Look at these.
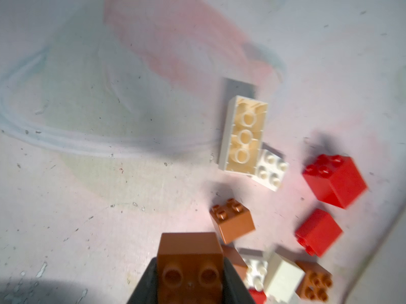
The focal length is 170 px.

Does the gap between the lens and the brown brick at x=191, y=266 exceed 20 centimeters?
No.
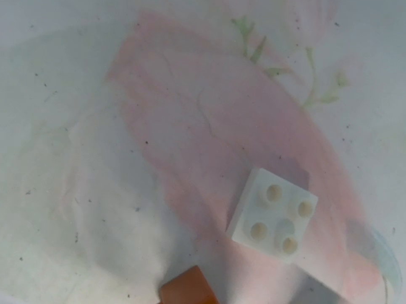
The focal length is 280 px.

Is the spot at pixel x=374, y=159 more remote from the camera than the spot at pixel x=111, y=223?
Yes.
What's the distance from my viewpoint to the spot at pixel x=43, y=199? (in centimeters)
11.2
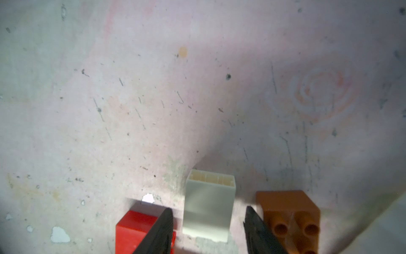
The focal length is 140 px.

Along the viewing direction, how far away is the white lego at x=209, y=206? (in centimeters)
9.3
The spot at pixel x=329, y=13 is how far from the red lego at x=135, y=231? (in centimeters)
17.7
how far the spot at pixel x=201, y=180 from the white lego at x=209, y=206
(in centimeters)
1.6
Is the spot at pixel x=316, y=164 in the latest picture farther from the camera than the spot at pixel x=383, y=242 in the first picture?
No.
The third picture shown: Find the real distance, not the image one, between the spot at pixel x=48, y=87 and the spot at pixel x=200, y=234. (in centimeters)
14.9
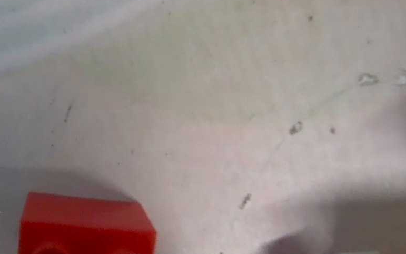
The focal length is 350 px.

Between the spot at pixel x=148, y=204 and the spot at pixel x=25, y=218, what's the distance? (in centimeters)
3.7
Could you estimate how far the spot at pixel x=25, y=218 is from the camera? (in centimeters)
7.1
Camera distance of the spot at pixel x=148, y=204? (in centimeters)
10.0
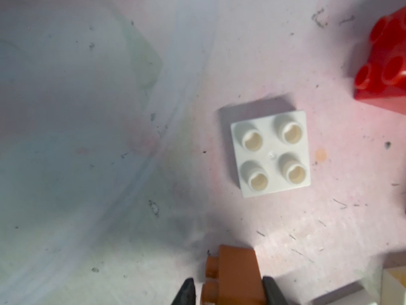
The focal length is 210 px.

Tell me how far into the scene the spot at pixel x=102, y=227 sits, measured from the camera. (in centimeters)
11.2
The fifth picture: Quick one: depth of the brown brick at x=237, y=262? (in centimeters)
9.5
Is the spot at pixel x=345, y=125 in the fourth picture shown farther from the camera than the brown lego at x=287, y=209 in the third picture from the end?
Yes.
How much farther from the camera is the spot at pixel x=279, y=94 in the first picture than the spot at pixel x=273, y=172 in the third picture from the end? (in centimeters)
9.5
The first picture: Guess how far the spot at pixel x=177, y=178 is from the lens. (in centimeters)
17.2
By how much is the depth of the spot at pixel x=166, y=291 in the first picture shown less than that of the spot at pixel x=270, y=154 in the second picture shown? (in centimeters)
6.6
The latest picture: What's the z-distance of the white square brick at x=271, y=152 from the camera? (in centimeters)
9.0
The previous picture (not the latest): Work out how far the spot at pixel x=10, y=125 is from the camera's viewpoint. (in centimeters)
8.3
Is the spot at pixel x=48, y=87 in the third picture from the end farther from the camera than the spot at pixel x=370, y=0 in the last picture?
Yes.
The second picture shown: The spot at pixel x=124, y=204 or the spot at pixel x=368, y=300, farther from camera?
spot at pixel x=368, y=300
